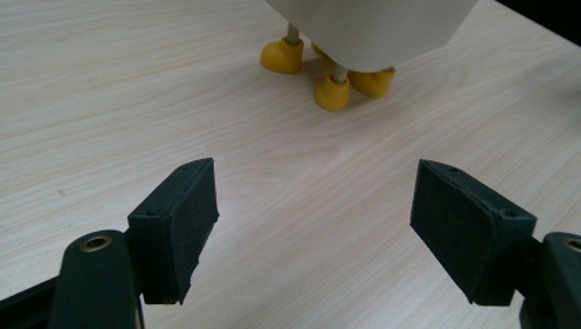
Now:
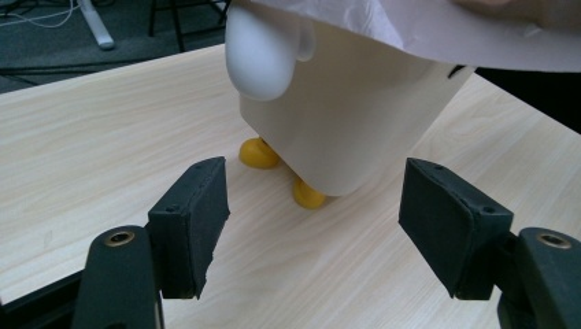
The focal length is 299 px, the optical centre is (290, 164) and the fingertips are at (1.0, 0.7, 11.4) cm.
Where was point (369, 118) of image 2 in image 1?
out of view
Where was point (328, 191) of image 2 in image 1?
[351, 64]
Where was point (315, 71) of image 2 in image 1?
out of view
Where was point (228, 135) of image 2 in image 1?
[249, 42]
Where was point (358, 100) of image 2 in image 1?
out of view
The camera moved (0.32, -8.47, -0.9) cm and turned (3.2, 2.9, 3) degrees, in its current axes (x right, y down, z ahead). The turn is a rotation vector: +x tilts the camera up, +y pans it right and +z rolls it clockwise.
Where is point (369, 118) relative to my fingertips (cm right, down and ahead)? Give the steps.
Match in image 1: out of view, so can't triangulate
Depth by eye ~ 18.1 cm
Right of the camera = (x - centre x) * depth / focal length = (369 - 290) * 18.1 / 299 = 4.8 cm
Down from the camera = (y - centre y) * depth / focal length = (118 - 164) * 18.1 / 299 = -2.8 cm
Offset = (right, down, depth) - fingertips = (4.8, -2.8, 18.1) - (1.0, 0.7, 11.4) = (3.8, -3.5, 6.7) cm
If I closed now, would that point be between the fingertips? no
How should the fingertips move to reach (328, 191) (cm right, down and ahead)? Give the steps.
Match in image 1: (351, 64)
Lens distortion: small
Corrected for the turn = (351, 64) rotated by (-3.2, -2.9, -3) degrees = (330, 80)
Parallax in y = 80 - 191 = -111 px
Pixels from centre = 80 - 164 = -84 px
Depth = (focal length * move down - pixels from centre * move ahead) / parallax = (299 * (-8.47) - (-84) * (-0.9)) / (-111) = (-2532.53 - 75.6) / (-111) = -2608.13 / (-111) = 23.5 cm
Right of the camera = (x - centre x) * depth / focal length = (328 - 290) * 23.5 / 299 = 3.0 cm
Down from the camera = (y - centre y) * depth / focal length = (191 - 164) * 23.5 / 299 = 2.1 cm
Offset = (right, down, depth) - fingertips = (3.0, 2.1, 23.5) - (1.0, 0.7, 11.4) = (2.0, 1.4, 12.1) cm
If I closed now, would that point be between the fingertips? no
